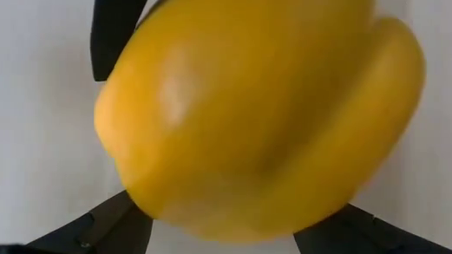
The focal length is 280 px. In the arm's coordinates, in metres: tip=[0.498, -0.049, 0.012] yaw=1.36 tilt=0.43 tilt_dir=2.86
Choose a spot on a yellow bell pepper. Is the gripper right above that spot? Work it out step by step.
Yellow bell pepper: pixel (251, 107)
Spot straight below the gripper: (219, 185)
Offset right in the image ≈ 0.000 m
Offset up in the image ≈ 0.022 m
Image right, in the arm's axes = (cos(yaw), sin(yaw)) = (cos(1.36), sin(1.36)) = (0.209, 0.978)
Image up, in the arm's axes = (-sin(yaw), cos(yaw)) = (-0.978, 0.209)
Move = offset right × image right + offset up × image up = 0.000 × (0.209, 0.978) + 0.022 × (-0.978, 0.209) = (-0.022, 0.005) m
Goal = tip + move = (0.498, -0.049) + (-0.022, 0.005) = (0.476, -0.044) m
Length of the move = √((-0.022)² + 0.005²) = 0.023 m
Lined up (within 0.02 m)? 0.023 ≥ 0.02, so no
